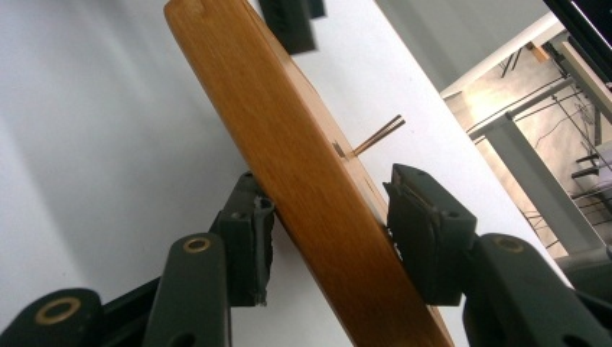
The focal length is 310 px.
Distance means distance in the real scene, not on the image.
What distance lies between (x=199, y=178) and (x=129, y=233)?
48 mm

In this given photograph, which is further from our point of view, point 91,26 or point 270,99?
point 91,26

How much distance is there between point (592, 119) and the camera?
13.206 ft

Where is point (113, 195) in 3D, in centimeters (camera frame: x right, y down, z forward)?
(-9.4, 1.1, 15.3)

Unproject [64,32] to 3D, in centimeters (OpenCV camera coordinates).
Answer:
(-13.4, -7.8, 17.4)

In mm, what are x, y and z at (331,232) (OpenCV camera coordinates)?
(7, 16, 83)

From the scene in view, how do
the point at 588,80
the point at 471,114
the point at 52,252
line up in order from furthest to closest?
the point at 471,114, the point at 588,80, the point at 52,252

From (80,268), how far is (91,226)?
19mm

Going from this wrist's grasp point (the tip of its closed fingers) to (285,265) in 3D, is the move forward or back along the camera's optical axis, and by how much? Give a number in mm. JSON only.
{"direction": "forward", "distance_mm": 75}

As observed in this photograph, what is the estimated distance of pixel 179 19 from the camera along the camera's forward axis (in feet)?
0.282

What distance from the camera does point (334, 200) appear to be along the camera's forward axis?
8.3cm

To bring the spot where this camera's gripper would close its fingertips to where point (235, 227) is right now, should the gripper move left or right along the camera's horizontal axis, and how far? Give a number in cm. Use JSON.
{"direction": "left", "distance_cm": 2.5}

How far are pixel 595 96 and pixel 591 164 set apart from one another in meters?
3.593

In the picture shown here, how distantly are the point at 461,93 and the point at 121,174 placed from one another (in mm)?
2699

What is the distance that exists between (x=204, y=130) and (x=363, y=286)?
152 mm

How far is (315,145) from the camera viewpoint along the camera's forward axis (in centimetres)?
8.4

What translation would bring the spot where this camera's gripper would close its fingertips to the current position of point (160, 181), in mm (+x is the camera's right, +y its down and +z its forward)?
(-87, -2, 57)

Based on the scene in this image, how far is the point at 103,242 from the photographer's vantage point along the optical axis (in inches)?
5.59

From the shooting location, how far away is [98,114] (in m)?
0.165

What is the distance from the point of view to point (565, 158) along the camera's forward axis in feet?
10.856

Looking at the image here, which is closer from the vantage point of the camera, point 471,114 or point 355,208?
point 355,208

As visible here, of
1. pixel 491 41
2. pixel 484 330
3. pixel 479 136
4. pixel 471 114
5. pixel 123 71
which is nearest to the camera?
pixel 484 330

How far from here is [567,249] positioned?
150.3cm

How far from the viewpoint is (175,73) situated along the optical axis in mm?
205

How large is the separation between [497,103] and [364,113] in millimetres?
3124

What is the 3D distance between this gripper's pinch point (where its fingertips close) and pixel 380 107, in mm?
245

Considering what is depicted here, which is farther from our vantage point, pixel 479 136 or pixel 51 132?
pixel 479 136
